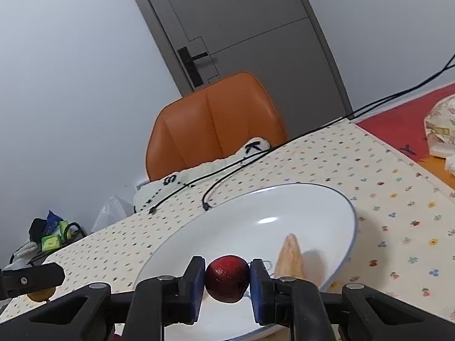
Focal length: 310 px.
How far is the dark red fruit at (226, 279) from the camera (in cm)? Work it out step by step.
Physical size ≈ 2.1 cm
Edges: (224, 302), (230, 255)
Size in the image = √((230 − 224)² + (302 − 255)²) = 47 px
Distance from the camera = focal length × physical size ÷ size in the image = 310 × 2.1 ÷ 47 = 13.9 cm
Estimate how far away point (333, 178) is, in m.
0.385
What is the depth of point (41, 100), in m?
1.655
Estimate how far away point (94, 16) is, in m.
1.510
